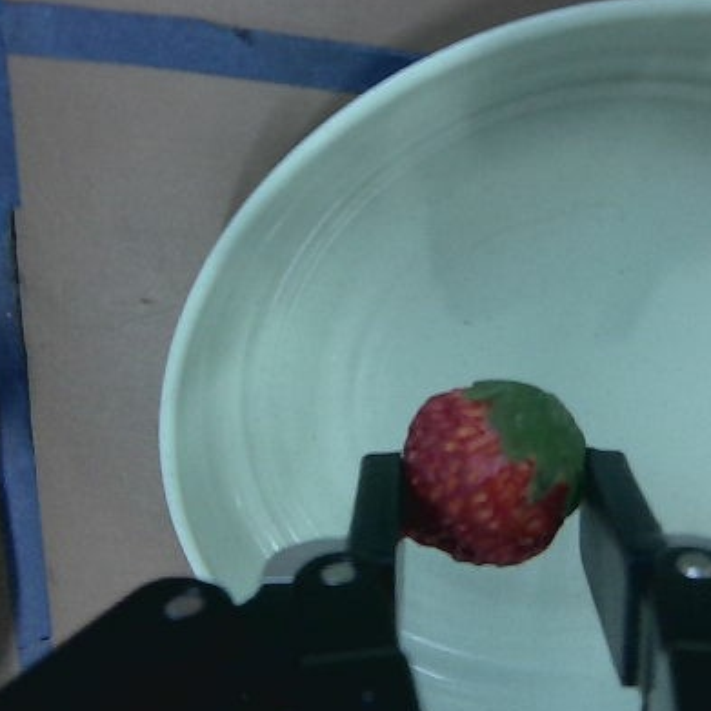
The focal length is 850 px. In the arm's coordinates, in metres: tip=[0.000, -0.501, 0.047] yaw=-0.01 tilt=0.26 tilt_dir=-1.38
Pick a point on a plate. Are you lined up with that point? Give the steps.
Plate: at (704, 217)
Where the gripper would land: (495, 501)
Offset right in the image ≈ 0.049 m
Offset up in the image ≈ 0.039 m
Image right, in the arm's axes = (cos(yaw), sin(yaw)) = (cos(-0.01), sin(-0.01)) = (1.000, -0.010)
Image up, in the arm's axes = (-sin(yaw), cos(yaw)) = (0.010, 1.000)
Move = offset right × image right + offset up × image up = 0.049 × (1.000, -0.010) + 0.039 × (0.010, 1.000) = (0.049, 0.039) m
Target = tip + move = (0.000, -0.501) + (0.049, 0.039) = (0.049, -0.462) m
Length of the move = √(0.049² + 0.039²) = 0.063 m
Lined up (within 0.02 m)? 0.063 ≥ 0.02, so no
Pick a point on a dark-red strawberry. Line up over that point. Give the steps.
Dark-red strawberry: at (495, 451)
Where the gripper would land: (495, 501)
Offset right in the image ≈ -0.001 m
Offset up in the image ≈ 0.020 m
Image right, in the arm's axes = (cos(yaw), sin(yaw)) = (cos(-0.01), sin(-0.01)) = (1.000, -0.010)
Image up, in the arm's axes = (-sin(yaw), cos(yaw)) = (0.010, 1.000)
Move = offset right × image right + offset up × image up = -0.001 × (1.000, -0.010) + 0.020 × (0.010, 1.000) = (-0.001, 0.020) m
Target = tip + move = (0.000, -0.501) + (-0.001, 0.020) = (-0.001, -0.481) m
Length of the move = √((-0.001)² + 0.020²) = 0.02002 m
Lined up before moving (within 0.02 m)? 0.02002 ≥ 0.02, so no
